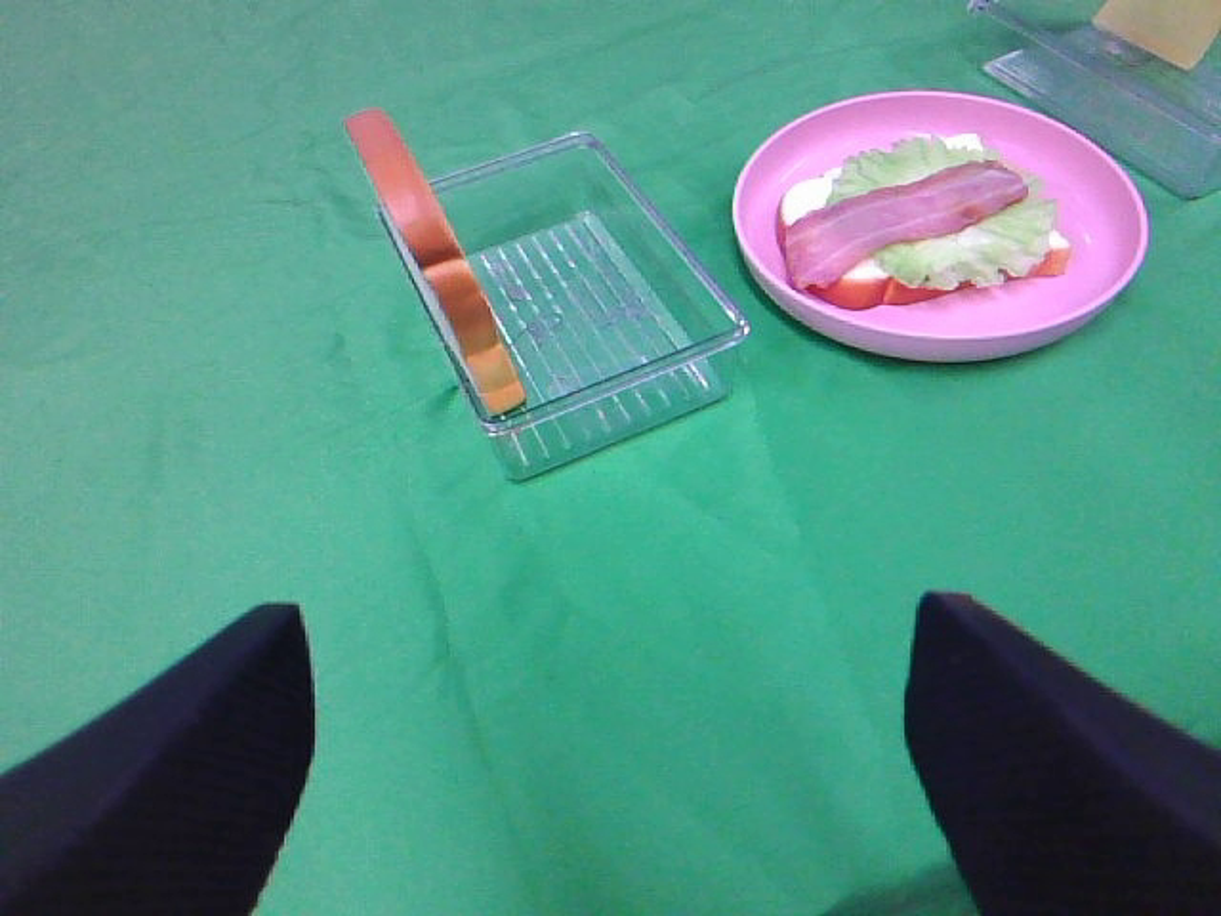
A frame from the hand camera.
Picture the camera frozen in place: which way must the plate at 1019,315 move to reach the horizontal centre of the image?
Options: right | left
left

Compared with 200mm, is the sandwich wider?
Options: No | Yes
No

